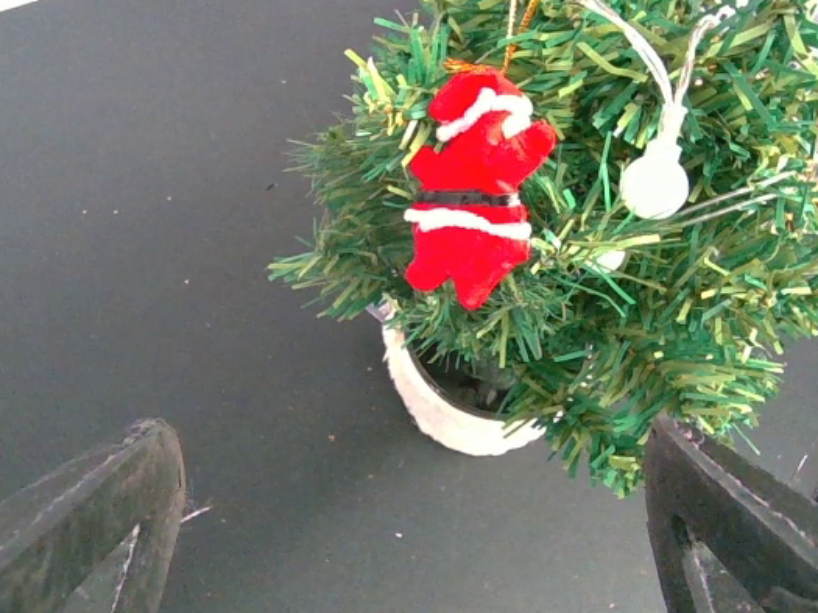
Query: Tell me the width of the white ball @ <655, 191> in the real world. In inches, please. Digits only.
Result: 0.6
